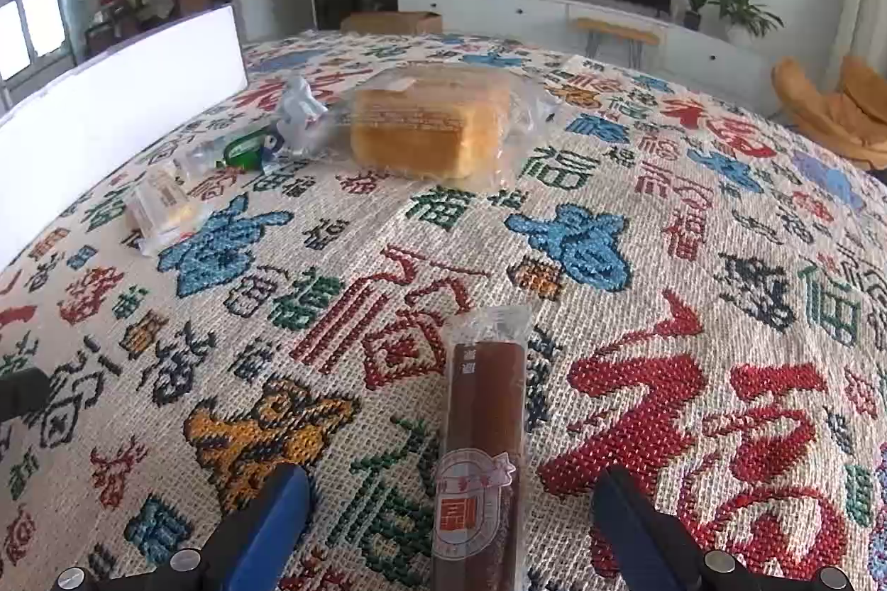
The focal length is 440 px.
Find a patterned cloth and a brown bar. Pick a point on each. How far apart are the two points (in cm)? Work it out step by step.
Patterned cloth: at (754, 329), depth ≈ 15.3 cm
Brown bar: at (478, 508), depth ≈ 9.8 cm
Offset in the image plane ≈ 13.2 cm
Depth offset = 15.3 - 9.8 = 5.5 cm
Distance = sqrt(offset in the image plane^2 + depth offset^2) = sqrt(13.2^2 + 5.5^2) = 14.3 cm
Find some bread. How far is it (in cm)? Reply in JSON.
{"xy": [426, 120], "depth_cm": 18.5}
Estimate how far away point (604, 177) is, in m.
0.22
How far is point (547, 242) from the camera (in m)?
0.18
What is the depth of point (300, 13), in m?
2.94
